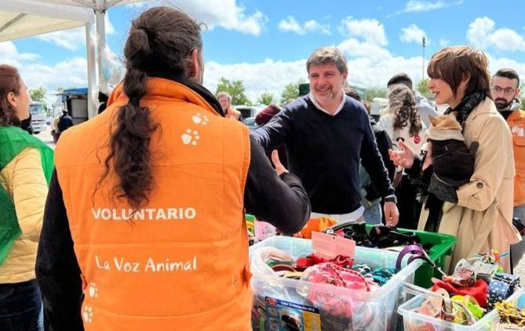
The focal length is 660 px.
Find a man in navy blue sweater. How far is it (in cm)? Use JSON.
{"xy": [330, 143], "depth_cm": 290.9}
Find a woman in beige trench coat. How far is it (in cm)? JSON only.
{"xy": [490, 156], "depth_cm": 235.8}
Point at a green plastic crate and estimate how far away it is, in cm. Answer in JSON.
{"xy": [433, 253], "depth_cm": 230.6}
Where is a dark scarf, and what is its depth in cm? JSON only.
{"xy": [461, 118], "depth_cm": 246.0}
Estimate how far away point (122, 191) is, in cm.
165.4
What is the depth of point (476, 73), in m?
2.440
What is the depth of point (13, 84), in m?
2.492
